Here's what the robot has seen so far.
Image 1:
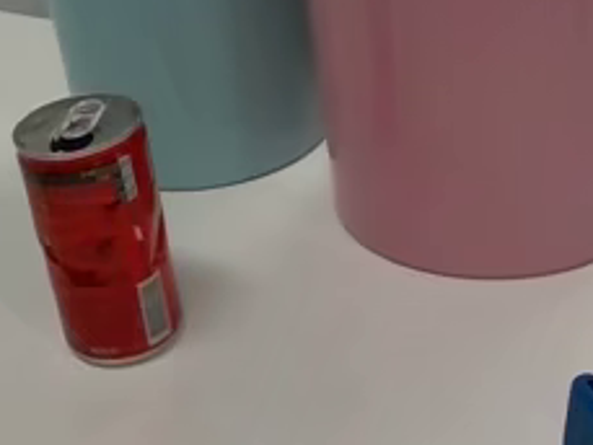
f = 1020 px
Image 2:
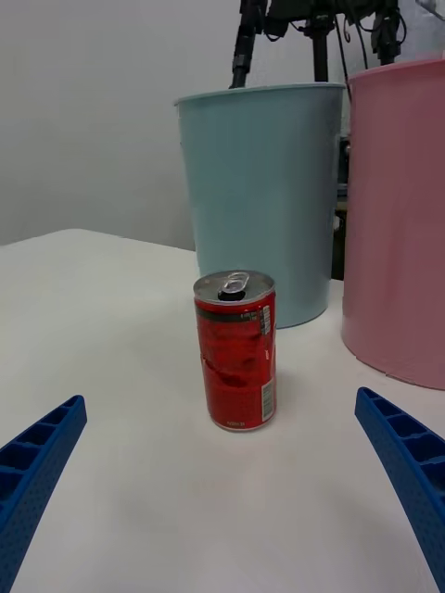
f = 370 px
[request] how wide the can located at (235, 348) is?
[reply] 0.048 m
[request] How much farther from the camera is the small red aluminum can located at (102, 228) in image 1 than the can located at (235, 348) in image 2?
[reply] 0.171 m
